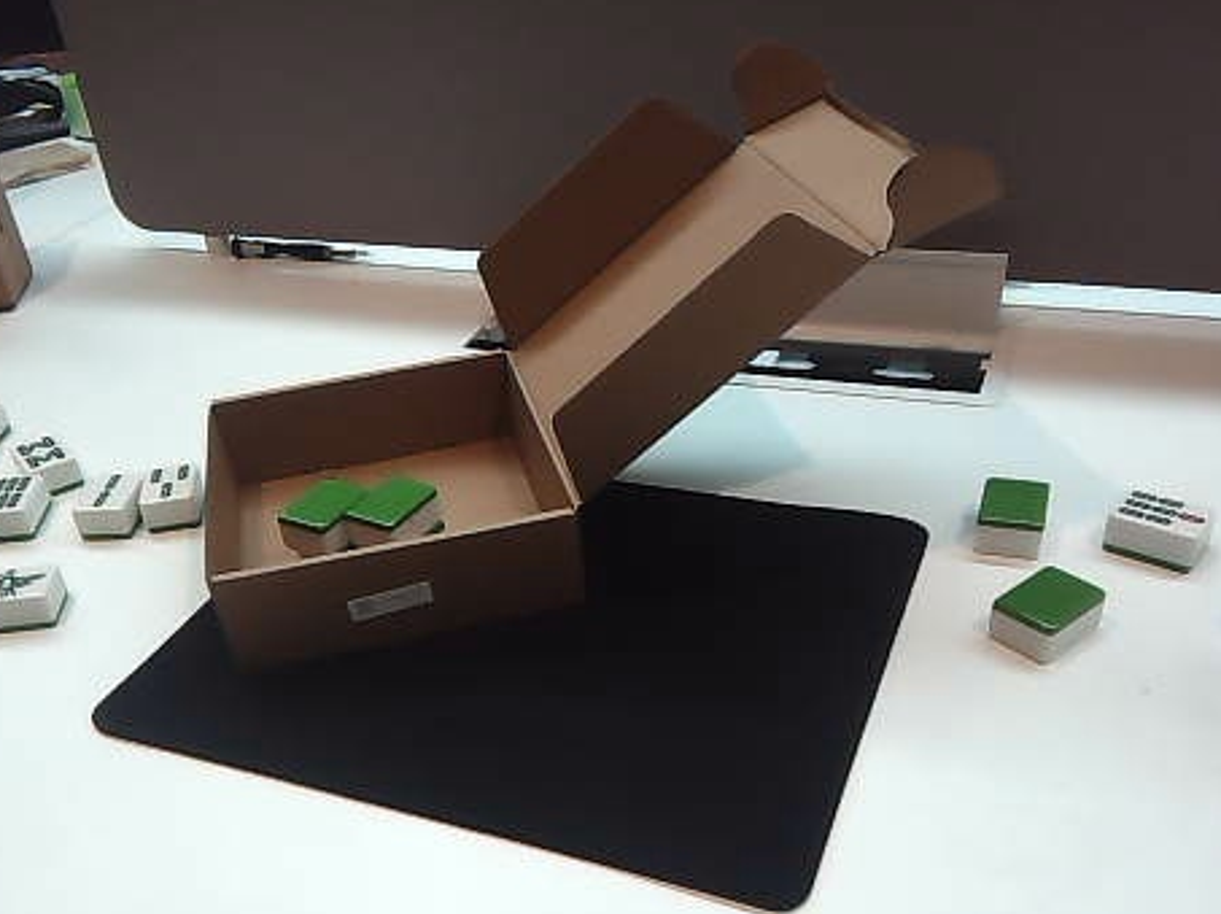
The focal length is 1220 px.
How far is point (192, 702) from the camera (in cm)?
61.8
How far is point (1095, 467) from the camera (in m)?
0.709
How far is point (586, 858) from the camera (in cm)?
51.2
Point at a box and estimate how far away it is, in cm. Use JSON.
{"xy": [685, 241], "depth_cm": 69.4}
